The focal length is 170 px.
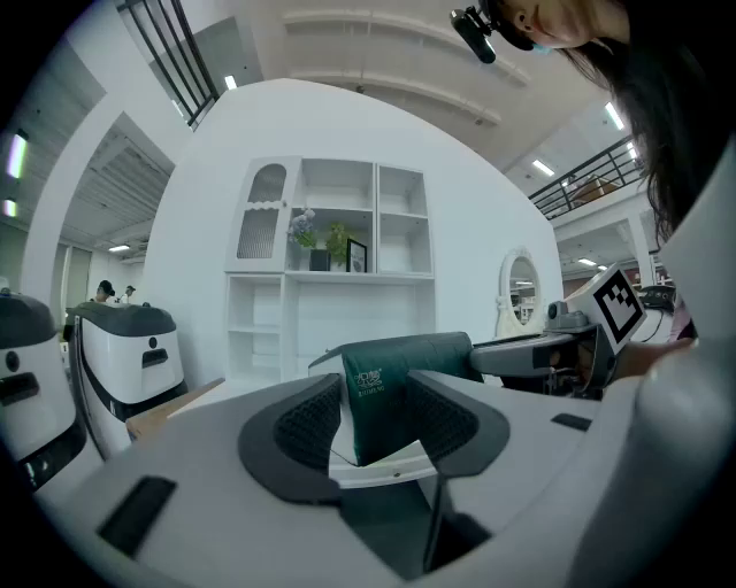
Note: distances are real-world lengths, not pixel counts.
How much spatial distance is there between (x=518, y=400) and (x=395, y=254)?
3.390 ft

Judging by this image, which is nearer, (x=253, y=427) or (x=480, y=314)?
(x=253, y=427)

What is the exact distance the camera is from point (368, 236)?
875mm

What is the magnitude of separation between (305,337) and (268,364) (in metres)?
0.27

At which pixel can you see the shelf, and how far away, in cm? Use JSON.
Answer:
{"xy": [335, 276], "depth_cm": 76.9}

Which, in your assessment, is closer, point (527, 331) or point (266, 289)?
point (266, 289)

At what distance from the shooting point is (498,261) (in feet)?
3.76

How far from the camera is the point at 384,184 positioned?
3.186ft

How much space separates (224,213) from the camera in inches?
36.27

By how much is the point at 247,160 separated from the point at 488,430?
168.9 centimetres

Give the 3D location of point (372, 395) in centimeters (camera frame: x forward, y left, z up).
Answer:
(9.3, -0.1, -6.2)

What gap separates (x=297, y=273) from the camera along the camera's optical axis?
28.33 inches

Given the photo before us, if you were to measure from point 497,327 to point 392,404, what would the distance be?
1.36 meters

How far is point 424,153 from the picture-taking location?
3.749 ft

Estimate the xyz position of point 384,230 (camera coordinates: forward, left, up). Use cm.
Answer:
(97.8, -8.8, 35.8)

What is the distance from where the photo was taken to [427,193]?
840mm

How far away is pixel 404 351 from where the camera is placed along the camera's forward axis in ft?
0.35

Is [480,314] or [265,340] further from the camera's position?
[480,314]
